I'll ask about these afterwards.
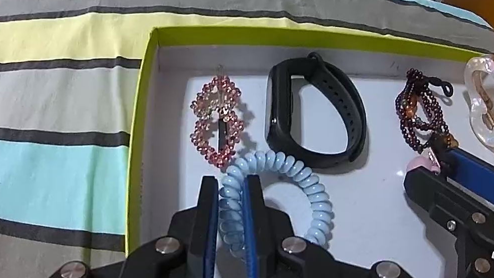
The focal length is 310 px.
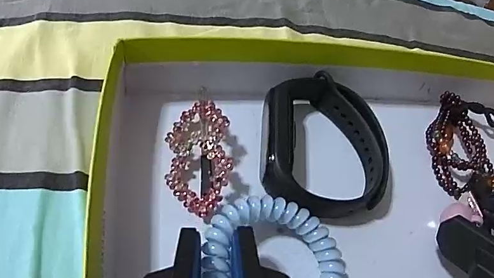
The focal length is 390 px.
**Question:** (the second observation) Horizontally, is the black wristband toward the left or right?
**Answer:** right

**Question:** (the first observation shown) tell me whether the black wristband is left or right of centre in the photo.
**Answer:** right

